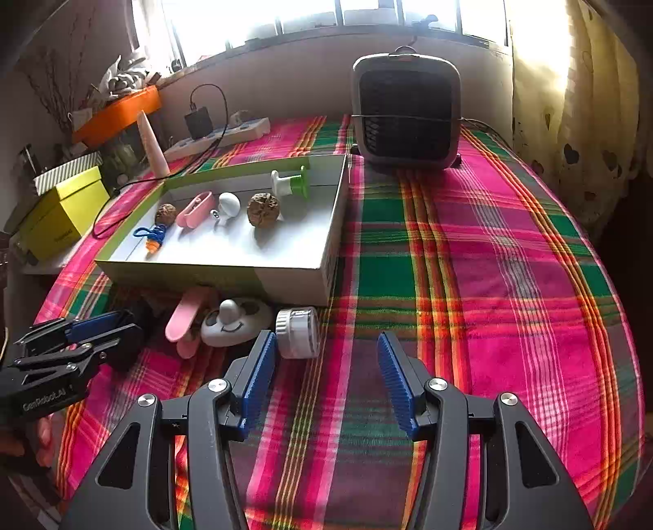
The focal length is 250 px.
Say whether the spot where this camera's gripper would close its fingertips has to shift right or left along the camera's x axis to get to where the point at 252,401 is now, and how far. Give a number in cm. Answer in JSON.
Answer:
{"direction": "left", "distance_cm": 2.6}

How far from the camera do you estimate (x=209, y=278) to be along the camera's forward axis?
149 mm

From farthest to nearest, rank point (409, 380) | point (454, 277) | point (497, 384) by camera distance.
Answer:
point (454, 277), point (497, 384), point (409, 380)

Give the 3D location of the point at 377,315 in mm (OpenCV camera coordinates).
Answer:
(31, 25, 145)

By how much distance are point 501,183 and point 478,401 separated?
0.270m

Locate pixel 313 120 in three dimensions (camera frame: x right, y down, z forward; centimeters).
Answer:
(-2.4, -31.8, 45.1)

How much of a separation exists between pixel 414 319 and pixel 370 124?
0.203 meters

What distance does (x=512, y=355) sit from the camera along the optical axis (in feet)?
0.364

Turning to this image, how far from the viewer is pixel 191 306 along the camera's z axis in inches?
5.51

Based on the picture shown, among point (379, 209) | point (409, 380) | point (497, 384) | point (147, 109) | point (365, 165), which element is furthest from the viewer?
point (147, 109)

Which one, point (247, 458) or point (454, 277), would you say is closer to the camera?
point (247, 458)

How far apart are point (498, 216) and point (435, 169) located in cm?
9.4

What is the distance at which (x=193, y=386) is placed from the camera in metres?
0.127

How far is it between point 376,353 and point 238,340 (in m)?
0.075

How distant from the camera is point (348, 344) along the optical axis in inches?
5.34

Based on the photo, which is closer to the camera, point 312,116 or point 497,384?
point 497,384

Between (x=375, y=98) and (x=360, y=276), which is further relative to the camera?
(x=375, y=98)

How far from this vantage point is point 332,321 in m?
0.147

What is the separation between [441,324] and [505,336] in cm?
4.4

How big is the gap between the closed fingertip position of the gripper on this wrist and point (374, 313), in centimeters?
3.5

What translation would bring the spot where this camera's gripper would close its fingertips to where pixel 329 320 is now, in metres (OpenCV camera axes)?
(0.001, -0.009, 0.018)

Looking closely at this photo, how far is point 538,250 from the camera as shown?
0.515 feet

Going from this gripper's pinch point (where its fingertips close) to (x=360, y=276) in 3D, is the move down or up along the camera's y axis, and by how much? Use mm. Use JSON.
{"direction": "up", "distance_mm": 35}

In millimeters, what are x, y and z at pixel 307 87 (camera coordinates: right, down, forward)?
(-40, -421, 452)

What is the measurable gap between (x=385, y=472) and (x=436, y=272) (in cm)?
12.7

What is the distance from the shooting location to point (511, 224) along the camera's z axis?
7.13 inches

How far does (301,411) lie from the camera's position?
0.114 m
